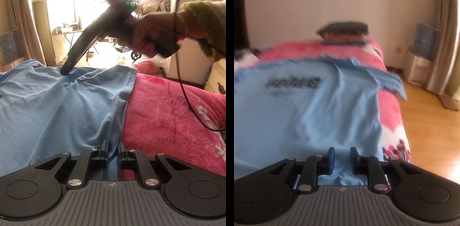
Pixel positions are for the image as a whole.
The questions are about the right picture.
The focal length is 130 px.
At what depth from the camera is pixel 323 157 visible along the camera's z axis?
0.329 feet

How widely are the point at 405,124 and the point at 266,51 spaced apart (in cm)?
108.6

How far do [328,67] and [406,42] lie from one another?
56.02 inches

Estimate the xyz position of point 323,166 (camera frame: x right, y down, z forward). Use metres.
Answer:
(-0.017, 0.041, 0.092)

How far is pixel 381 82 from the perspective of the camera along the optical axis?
1.015 ft

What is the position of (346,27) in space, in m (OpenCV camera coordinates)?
(0.001, -0.439, 0.559)

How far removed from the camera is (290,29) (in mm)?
1334

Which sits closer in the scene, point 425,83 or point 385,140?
point 385,140

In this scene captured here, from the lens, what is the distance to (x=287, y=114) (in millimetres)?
235

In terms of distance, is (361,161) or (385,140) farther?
(385,140)

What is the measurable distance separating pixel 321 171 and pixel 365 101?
0.188 metres

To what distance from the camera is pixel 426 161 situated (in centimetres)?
68.3

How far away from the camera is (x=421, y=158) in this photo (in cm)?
70.6

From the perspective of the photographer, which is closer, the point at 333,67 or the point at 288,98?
the point at 288,98

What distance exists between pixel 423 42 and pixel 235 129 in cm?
158.3

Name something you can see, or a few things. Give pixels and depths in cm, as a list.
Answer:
- wooden floor (440, 130): 87.1 cm
- T-shirt (309, 113): 23.5 cm

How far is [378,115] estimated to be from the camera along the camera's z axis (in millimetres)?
228

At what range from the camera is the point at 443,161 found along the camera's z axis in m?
0.670
